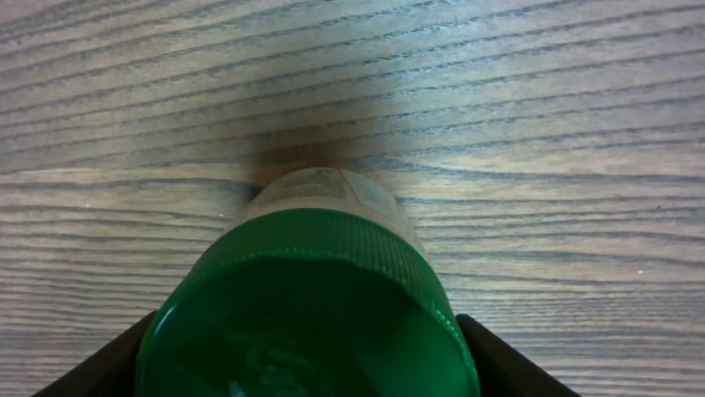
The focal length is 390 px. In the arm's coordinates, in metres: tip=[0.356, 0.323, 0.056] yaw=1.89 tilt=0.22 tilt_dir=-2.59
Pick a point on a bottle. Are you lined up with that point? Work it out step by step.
Bottle: at (305, 323)
Where the gripper would land: (318, 334)
Offset right in the picture ≈ -0.001 m
Offset up in the picture ≈ 0.015 m
Picture right, in the arm's axes = (cos(yaw), sin(yaw)) = (cos(1.89), sin(1.89)) = (-0.314, 0.949)
Picture up, in the arm's axes = (-sin(yaw), cos(yaw)) = (-0.949, -0.314)
Move = offset right · picture right + offset up · picture up = -0.001 · (-0.314, 0.949) + 0.015 · (-0.949, -0.314) = (-0.014, -0.006) m
Target = tip + move = (0.356, 0.323) + (-0.014, -0.006) = (0.342, 0.317) m
Length of the move = √((-0.014)² + (-0.006)²) = 0.015 m
Lined up (within 0.02 m)? 0.015 < 0.02, so yes
